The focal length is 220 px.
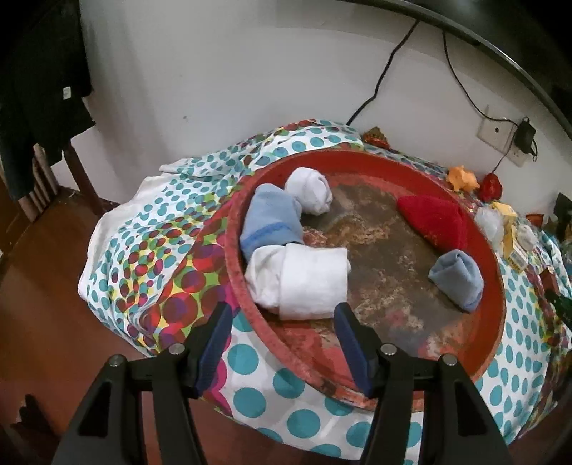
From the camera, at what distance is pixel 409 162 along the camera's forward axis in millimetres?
365

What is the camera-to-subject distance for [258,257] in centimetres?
16.7

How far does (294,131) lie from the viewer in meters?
0.363

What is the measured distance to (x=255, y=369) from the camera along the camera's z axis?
14.5 centimetres

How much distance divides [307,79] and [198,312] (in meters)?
0.457

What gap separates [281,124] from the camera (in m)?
0.455

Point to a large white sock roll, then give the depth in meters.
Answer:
(304, 282), 0.143 meters

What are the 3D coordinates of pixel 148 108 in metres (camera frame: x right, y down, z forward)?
(-0.424, -0.440, 0.498)

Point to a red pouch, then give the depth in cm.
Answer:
(434,220), 21.4 cm

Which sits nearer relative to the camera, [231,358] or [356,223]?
[231,358]

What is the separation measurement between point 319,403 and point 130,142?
0.942 meters

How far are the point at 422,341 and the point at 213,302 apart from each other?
19.2 centimetres

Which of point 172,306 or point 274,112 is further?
point 274,112

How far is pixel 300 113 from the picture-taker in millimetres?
422

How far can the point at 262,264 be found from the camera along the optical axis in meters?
0.162

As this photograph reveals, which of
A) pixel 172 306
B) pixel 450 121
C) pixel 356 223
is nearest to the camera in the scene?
pixel 172 306

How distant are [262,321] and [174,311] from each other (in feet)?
0.297

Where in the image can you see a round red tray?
(497, 286)

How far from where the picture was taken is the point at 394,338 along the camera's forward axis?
161mm

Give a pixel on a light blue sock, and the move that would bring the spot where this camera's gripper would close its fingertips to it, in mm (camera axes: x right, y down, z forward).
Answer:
(271, 222), offset (-8, -55, 47)

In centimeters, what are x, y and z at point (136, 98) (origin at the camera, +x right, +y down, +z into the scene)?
(-47.4, -48.5, 47.1)

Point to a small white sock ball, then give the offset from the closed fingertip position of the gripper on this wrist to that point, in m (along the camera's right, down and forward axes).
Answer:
(309, 189), offset (0.026, -0.091, 0.077)

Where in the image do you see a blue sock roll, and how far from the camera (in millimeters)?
[456,279], 161 millimeters
